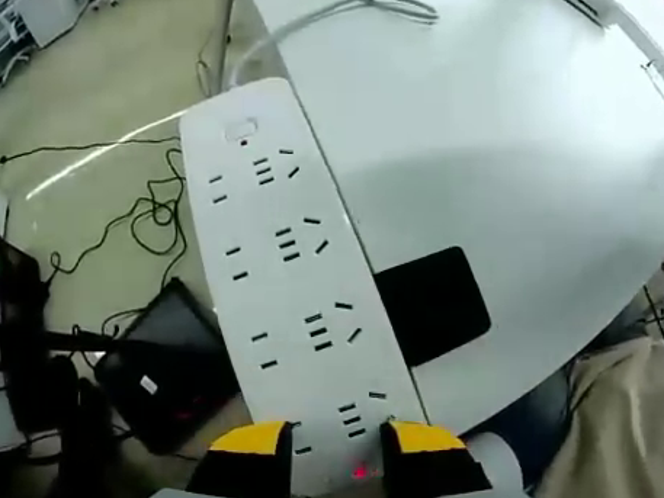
- Euclidean distance the surface at (265, 119) to the surface at (529, 211): 17.6 centimeters.
- the surface at (185, 427) / the surface at (565, 404) distance: 90.0 centimeters.
- Euclidean distance the surface at (316, 35) to the surface at (143, 295): 92.0 centimeters.
- closer: the surface at (529, 211) or the surface at (185, 427): The surface at (529, 211).
- extra camera distance the surface at (565, 404) compared to the surface at (265, 119): 9.7 centimeters.
